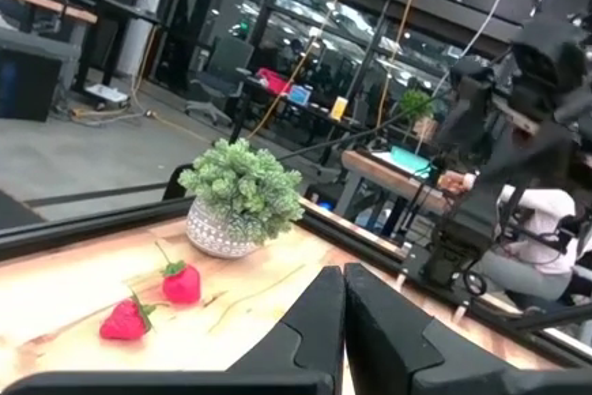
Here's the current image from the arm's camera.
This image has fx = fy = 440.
**Question:** How much jaw opening does the red toy fruit at 127,324 require? Round it.
**Answer:** about 3 centimetres

